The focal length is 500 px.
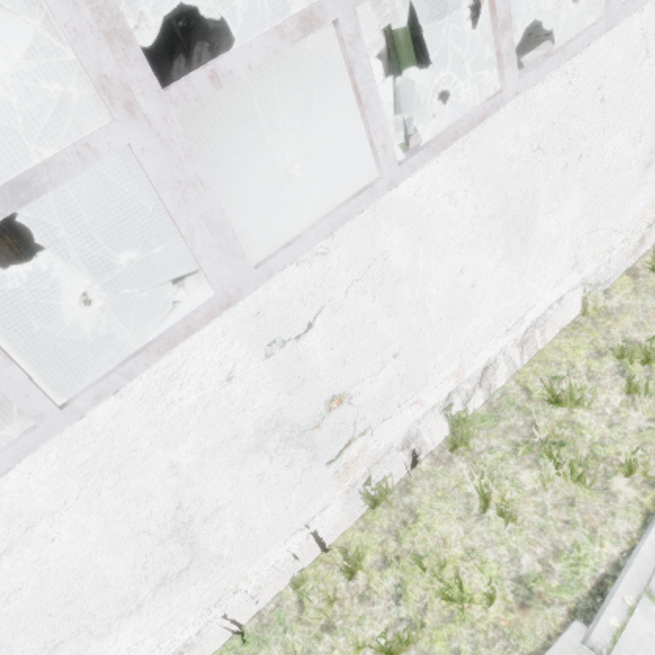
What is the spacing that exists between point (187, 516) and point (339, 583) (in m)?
1.65

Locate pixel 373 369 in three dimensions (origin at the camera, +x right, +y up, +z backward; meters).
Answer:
(0.35, -0.34, -4.23)

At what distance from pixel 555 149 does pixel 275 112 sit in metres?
6.61

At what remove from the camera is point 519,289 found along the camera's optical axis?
506 cm

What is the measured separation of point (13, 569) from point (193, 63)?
423 inches

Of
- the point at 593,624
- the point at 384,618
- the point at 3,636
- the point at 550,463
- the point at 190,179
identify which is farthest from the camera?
the point at 550,463

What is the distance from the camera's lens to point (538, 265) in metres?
5.10

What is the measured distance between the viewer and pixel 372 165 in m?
3.64

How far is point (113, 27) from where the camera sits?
2.27m

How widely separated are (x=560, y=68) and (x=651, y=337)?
8.50ft

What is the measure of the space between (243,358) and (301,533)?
1944 mm

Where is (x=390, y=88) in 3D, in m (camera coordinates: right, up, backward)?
(1.41, 5.64, -11.94)

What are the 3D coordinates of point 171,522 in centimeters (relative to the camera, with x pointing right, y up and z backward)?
(-114, -140, -354)

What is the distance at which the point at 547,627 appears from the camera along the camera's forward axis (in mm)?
3843

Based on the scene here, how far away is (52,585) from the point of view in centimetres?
313

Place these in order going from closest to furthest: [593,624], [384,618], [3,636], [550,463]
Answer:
[3,636] < [593,624] < [384,618] < [550,463]

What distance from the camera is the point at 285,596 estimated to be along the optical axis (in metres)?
4.52

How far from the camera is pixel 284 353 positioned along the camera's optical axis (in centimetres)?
360

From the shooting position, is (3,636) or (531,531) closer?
(3,636)

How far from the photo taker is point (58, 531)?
3.02 meters

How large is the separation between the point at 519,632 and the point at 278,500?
195cm

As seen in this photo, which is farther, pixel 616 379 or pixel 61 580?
pixel 616 379

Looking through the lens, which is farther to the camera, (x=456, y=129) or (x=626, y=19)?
(x=626, y=19)
